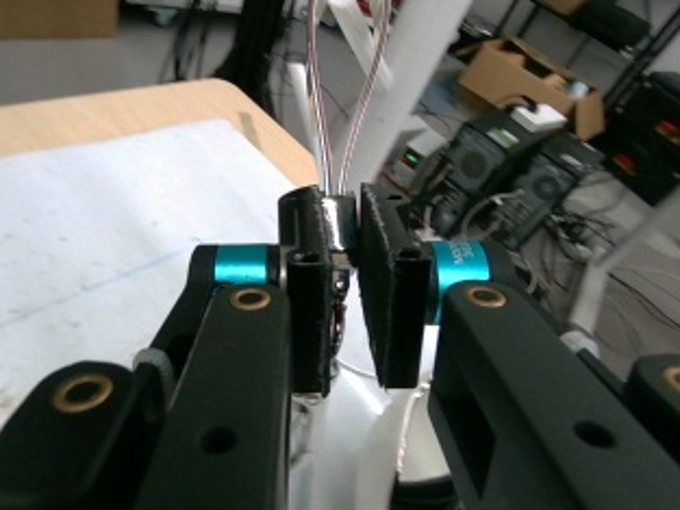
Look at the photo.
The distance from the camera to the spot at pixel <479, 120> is 1.44 m.
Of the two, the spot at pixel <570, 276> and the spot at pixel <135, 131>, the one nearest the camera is the spot at pixel <135, 131>.
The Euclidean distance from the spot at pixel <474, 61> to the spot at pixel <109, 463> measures 2.50 m.
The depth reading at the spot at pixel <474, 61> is 2.28 m.
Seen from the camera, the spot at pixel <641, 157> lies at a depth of 2.37 m.
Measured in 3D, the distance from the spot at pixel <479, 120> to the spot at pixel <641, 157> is 1.39 m.
